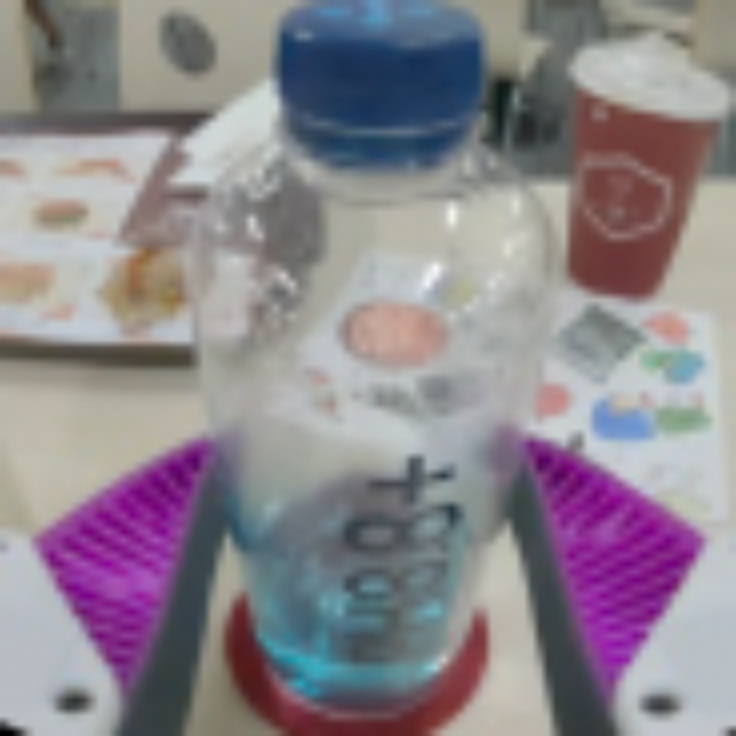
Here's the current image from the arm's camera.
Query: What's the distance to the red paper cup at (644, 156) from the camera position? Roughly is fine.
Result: ~31cm.
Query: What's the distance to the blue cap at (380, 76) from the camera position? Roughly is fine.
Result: ~8cm.
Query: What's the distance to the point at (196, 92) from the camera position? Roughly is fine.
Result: ~63cm.
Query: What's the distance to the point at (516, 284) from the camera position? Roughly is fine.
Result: ~9cm.
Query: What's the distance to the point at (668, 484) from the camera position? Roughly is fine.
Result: ~28cm.
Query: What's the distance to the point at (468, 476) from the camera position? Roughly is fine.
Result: ~11cm.
